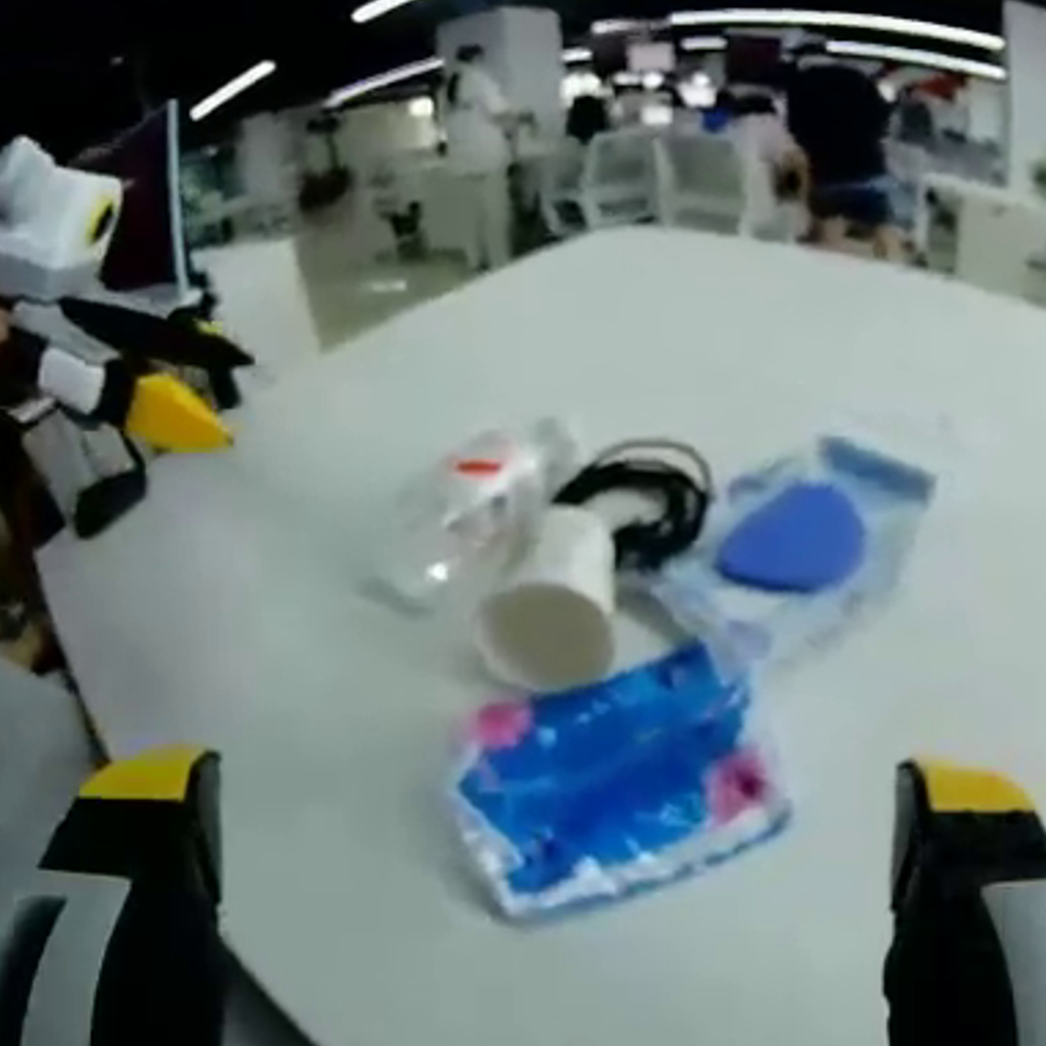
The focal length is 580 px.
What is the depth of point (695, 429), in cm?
46.5
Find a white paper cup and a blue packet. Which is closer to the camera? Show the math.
White paper cup: at (547, 635), depth ≈ 26.7 cm
Blue packet: at (602, 792), depth ≈ 21.7 cm
Comparison: 21.7 < 26.7
Answer: blue packet
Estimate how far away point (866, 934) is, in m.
0.161
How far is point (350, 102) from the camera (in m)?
4.269
